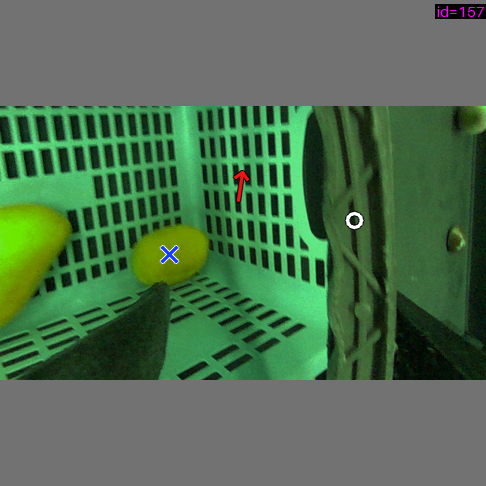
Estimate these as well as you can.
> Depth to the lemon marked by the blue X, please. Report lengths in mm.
Maybe 361 mm.
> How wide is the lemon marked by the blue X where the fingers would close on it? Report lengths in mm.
I'd say 84 mm.
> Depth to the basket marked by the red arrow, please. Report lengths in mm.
Estimated at 357 mm.
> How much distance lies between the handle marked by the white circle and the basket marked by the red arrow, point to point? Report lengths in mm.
Looks like 283 mm.
